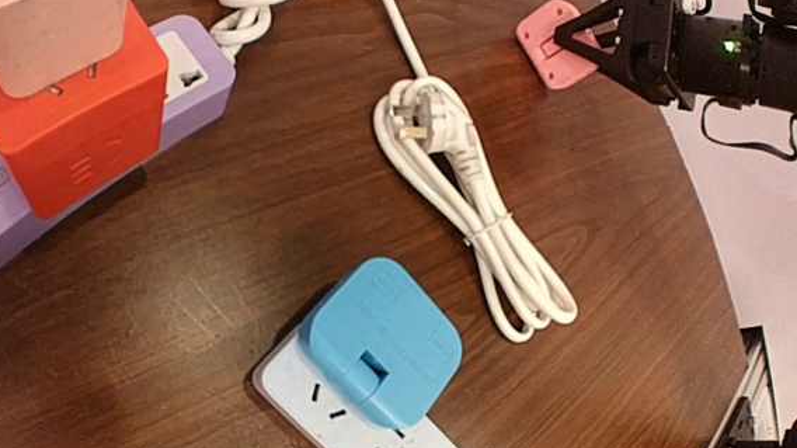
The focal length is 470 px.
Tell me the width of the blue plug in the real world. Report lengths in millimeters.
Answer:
66 mm
